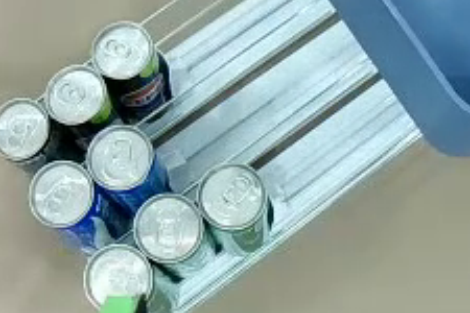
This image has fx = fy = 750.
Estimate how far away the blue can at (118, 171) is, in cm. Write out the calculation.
Actual size ≈ 4.9 cm
Edges: (99, 185), (152, 148)
Size in the image = sqrt((152 - 99)^2 + (185 - 148)^2) = 65 px
Depth = focal length * actual size / size in the image = 750 * 4.9 / 65 = 56.5 cm
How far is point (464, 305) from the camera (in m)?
0.667
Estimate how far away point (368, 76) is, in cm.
73.3
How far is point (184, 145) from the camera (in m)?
0.698
